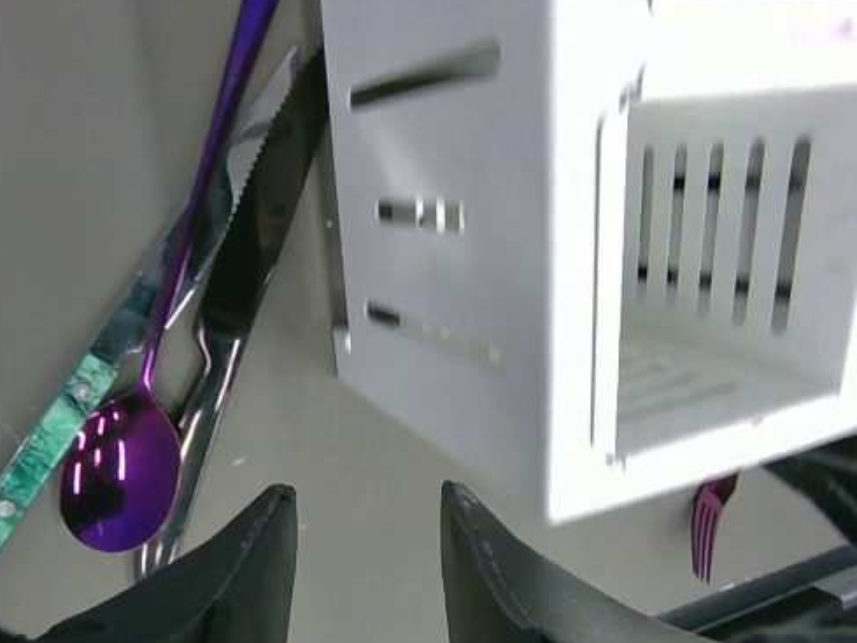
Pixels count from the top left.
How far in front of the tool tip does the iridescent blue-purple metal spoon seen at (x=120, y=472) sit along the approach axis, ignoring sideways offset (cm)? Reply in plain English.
The along-axis distance from the fingertips to the iridescent blue-purple metal spoon seen at (x=120, y=472) works out to 4.4 cm.

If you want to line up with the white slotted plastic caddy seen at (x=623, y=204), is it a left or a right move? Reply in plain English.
From the hand's current position, the white slotted plastic caddy seen at (x=623, y=204) is to the right.

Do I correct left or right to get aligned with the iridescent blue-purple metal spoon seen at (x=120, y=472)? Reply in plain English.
Relative to the gripper, the iridescent blue-purple metal spoon seen at (x=120, y=472) is on the left.

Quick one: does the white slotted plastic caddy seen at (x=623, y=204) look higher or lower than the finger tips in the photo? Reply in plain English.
The white slotted plastic caddy seen at (x=623, y=204) is higher in the photo.

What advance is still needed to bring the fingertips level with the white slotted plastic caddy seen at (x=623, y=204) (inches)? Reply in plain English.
Moving straight along its axis, the tool tip reaches the level of the white slotted plastic caddy seen at (x=623, y=204) after 1.3 in.

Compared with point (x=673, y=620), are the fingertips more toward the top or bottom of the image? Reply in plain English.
The fingertips are nearer the top of the image than point (x=673, y=620).

